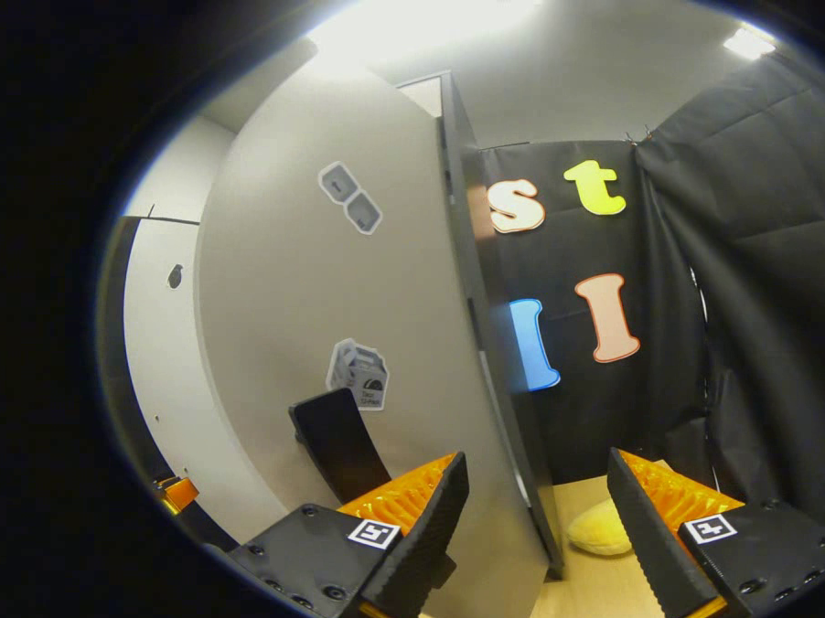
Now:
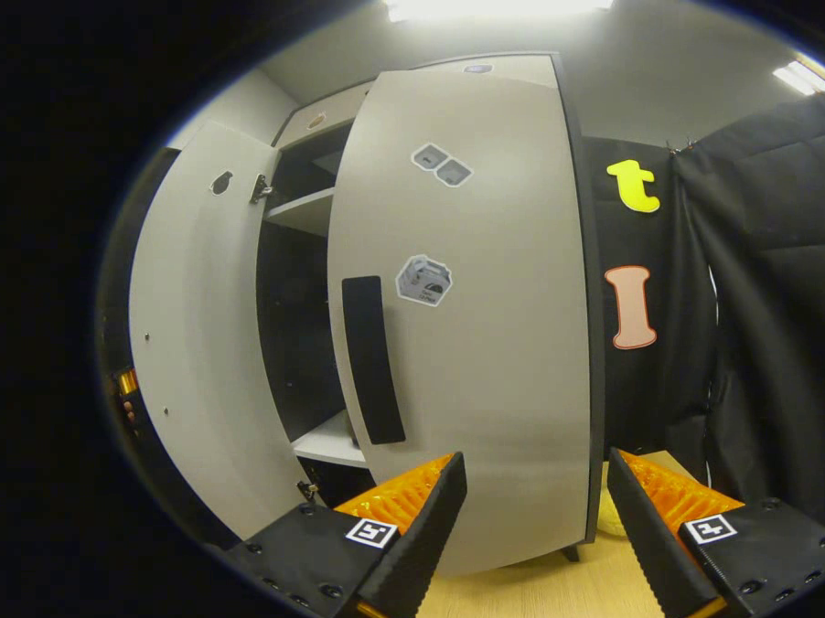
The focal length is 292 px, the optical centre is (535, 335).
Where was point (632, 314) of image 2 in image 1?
[610, 325]
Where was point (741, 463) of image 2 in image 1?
[746, 465]
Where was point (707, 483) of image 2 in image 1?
[714, 486]
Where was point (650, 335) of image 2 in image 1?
[633, 343]
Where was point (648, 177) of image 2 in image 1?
[610, 176]
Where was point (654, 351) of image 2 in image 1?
[640, 360]
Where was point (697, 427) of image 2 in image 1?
[697, 430]
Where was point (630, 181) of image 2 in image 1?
[591, 183]
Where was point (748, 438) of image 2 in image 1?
[750, 439]
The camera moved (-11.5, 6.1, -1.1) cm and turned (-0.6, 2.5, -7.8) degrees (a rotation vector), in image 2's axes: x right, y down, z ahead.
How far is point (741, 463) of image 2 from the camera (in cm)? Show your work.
Match in image 1: (746, 465)
Lens distortion: too large to triangulate
Estimated depth: about 69.5 cm
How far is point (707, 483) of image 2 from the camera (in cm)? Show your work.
Match in image 1: (714, 486)
Lens distortion: too large to triangulate
Estimated depth: about 79.3 cm
